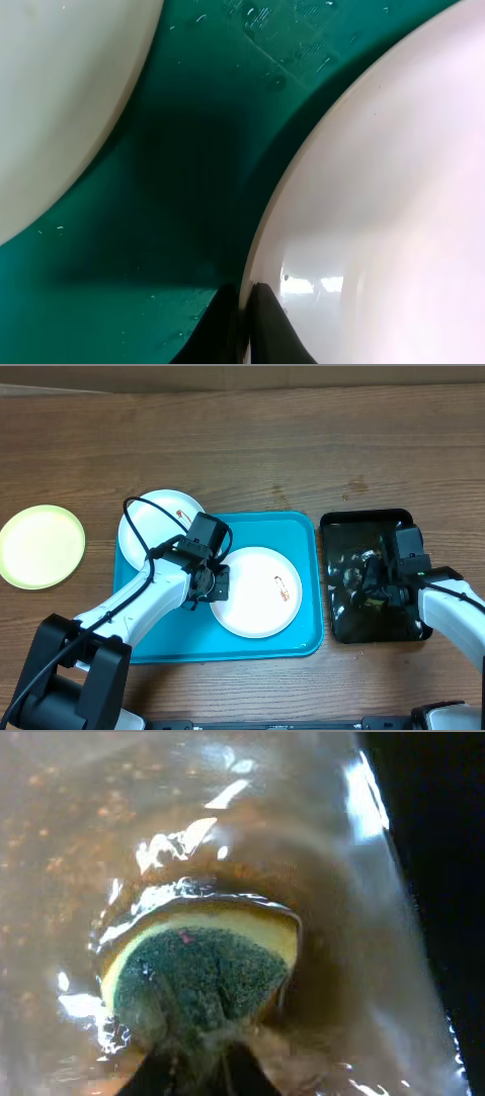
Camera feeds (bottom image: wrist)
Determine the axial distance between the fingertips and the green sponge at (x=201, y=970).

0.6 centimetres

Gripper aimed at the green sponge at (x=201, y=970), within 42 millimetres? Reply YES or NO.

YES

